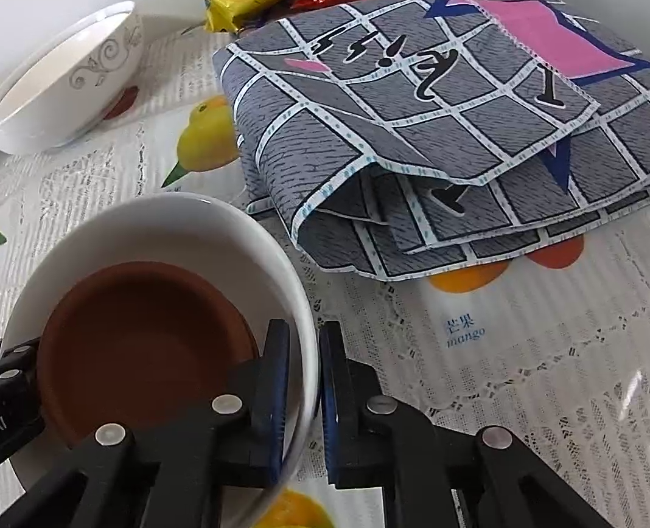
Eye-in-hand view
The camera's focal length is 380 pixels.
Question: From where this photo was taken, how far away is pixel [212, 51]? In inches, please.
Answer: Roughly 11.4 inches from the viewpoint.

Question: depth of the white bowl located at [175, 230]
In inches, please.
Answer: Its depth is about 5.1 inches.

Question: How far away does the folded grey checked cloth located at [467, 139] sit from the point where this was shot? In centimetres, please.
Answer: Somewhere near 14.9 centimetres.

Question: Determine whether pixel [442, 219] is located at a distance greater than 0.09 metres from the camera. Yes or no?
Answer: Yes

